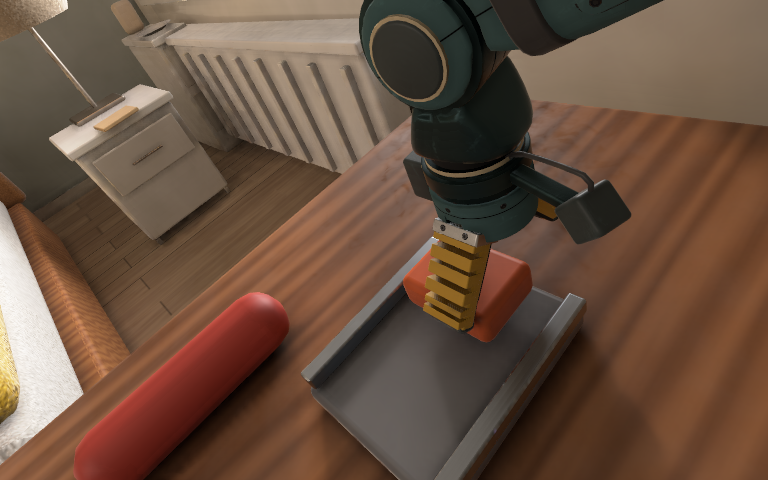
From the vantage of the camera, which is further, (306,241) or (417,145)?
(306,241)

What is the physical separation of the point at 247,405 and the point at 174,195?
80.91 inches

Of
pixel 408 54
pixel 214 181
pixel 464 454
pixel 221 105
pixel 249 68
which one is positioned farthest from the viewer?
pixel 221 105

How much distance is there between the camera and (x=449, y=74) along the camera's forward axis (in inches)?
8.00

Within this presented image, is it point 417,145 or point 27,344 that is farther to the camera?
point 27,344

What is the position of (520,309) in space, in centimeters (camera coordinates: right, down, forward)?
(11.9, 6.1, 38.1)

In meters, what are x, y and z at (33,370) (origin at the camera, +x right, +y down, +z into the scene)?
(-0.816, 0.304, 1.017)

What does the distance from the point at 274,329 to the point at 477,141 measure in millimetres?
298

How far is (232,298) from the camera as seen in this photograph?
0.554 metres

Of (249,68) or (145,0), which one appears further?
(145,0)

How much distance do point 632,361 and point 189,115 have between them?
299.4 centimetres

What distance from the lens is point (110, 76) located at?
3.002 m

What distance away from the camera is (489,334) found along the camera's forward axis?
0.336 meters

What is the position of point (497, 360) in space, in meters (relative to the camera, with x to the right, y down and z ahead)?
(0.092, 0.098, 0.355)

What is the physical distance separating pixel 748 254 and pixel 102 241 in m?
2.870

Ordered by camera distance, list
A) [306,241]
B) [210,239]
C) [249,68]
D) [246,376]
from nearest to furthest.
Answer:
[246,376]
[306,241]
[249,68]
[210,239]

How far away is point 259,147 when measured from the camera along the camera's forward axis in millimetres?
2726

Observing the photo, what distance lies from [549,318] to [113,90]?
11.577 ft

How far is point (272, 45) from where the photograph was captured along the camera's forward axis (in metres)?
1.624

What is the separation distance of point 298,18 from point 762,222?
1825 mm

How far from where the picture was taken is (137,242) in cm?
236.5

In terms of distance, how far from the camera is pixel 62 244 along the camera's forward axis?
2564mm

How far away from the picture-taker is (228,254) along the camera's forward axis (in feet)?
6.600
